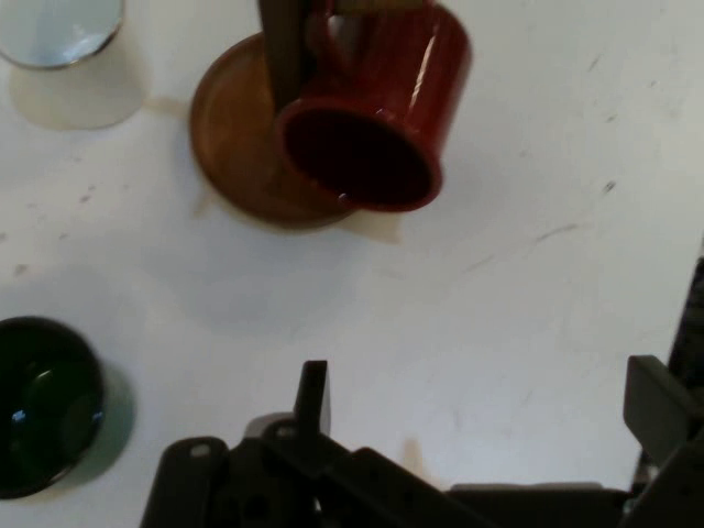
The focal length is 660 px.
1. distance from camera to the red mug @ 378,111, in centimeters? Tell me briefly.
Looks like 33.4 centimetres.
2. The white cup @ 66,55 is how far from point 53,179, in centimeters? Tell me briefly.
Roughly 9.6 centimetres.
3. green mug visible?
Yes.
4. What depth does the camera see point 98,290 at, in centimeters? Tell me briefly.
Close to 43.7 centimetres.
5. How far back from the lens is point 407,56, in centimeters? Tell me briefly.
Close to 35.2 centimetres.
